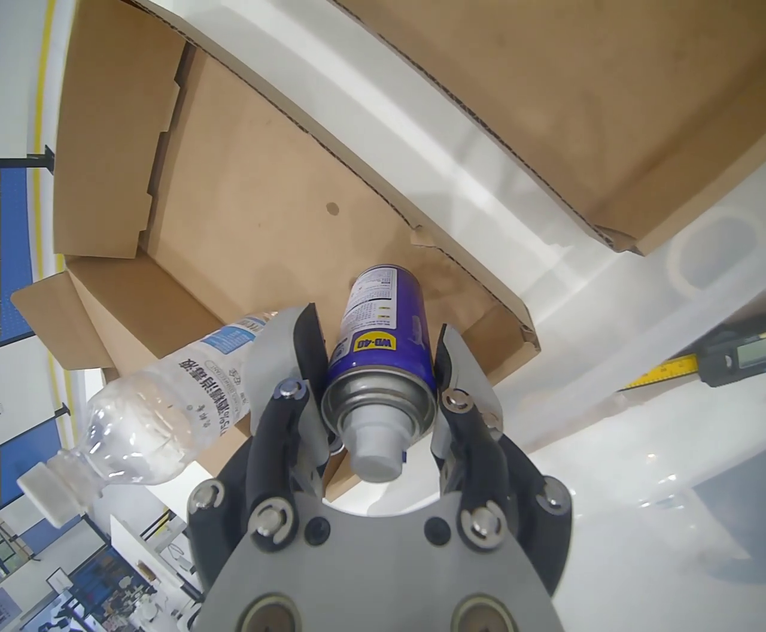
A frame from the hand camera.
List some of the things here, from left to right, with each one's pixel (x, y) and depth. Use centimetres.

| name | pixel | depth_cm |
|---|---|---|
| clear plastic bottle | [145, 427] | 14.2 |
| brown cardboard box | [191, 198] | 23.9 |
| yellow measuring tape | [680, 366] | 15.6 |

